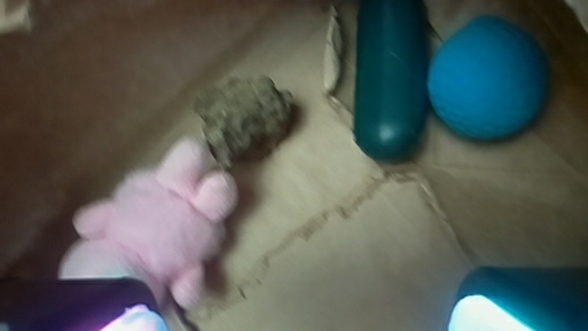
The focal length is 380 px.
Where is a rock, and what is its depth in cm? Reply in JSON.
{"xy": [247, 116], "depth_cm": 13.8}
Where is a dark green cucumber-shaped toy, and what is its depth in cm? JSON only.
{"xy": [392, 63], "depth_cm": 13.1}
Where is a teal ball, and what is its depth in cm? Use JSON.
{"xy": [490, 79], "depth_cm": 11.8}
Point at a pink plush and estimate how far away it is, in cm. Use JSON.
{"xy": [165, 218], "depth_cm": 13.4}
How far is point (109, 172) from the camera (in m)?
0.169
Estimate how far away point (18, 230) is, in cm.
15.8
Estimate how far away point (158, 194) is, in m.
0.135
